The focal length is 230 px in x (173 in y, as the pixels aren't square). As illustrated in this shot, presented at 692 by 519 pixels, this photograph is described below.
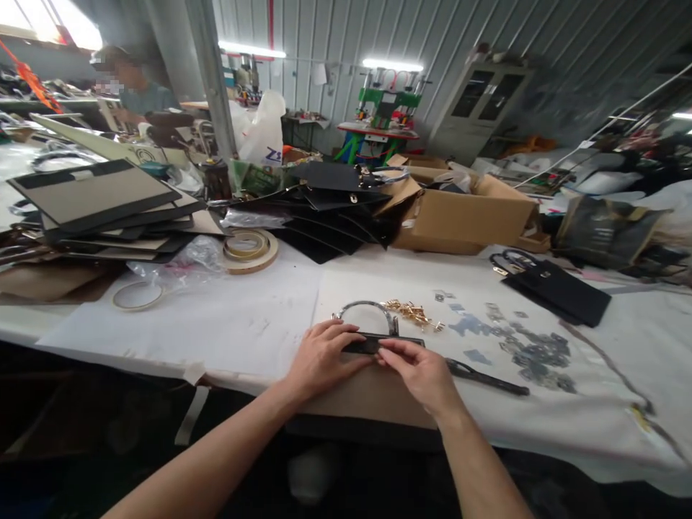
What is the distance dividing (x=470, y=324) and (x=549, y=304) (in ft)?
0.99

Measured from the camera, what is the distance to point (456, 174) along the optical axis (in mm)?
864

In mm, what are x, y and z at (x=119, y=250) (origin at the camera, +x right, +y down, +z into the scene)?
(-477, -27, 422)

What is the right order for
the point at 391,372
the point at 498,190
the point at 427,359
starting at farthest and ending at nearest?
the point at 498,190
the point at 391,372
the point at 427,359

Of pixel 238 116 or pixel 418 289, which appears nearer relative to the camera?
pixel 418 289

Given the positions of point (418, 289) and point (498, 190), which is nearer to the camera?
point (418, 289)

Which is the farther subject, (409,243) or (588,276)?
(588,276)

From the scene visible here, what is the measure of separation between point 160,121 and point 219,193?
0.43 meters

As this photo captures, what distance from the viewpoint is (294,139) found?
4.26m

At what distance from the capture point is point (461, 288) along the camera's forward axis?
664 millimetres

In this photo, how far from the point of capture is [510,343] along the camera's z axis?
21.42 inches

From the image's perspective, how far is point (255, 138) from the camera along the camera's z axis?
30.57 inches

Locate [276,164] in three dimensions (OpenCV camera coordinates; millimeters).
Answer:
(-271, -486, 848)

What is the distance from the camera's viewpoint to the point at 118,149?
2.644 ft

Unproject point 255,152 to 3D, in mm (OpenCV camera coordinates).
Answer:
(-335, -522, 801)

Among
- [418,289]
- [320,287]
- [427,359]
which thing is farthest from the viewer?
[418,289]

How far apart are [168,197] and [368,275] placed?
551mm

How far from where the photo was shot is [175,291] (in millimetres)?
436

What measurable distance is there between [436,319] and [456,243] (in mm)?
337

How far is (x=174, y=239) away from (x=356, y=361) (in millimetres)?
514

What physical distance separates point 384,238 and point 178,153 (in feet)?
2.97

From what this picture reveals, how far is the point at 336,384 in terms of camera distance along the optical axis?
0.34 metres

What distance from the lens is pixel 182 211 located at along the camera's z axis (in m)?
0.49
